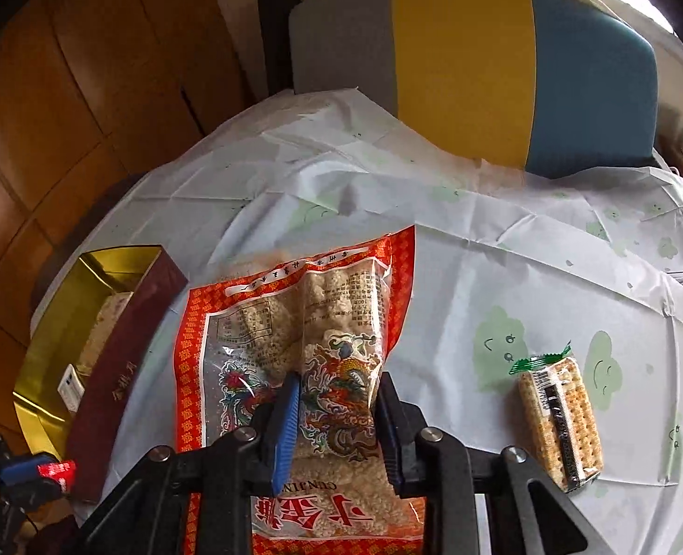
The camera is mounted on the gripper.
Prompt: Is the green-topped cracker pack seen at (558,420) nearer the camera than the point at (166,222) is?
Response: Yep

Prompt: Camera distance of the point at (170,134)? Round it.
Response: The point at (170,134) sits about 80 centimetres away.

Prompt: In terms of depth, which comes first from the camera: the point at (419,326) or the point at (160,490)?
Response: the point at (160,490)

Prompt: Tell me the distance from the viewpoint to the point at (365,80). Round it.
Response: The depth is 73 centimetres.

